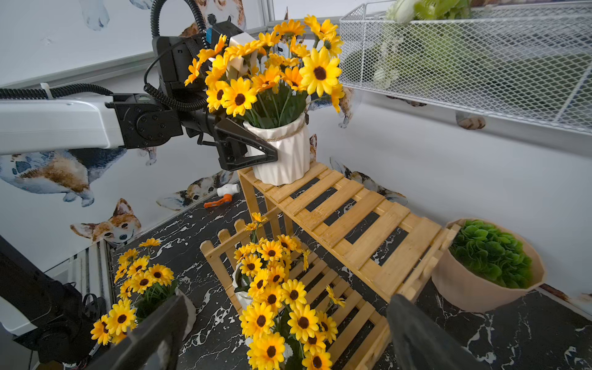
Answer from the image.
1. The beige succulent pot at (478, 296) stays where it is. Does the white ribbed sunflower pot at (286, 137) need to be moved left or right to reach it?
right
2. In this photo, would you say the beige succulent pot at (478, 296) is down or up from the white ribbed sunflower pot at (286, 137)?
down
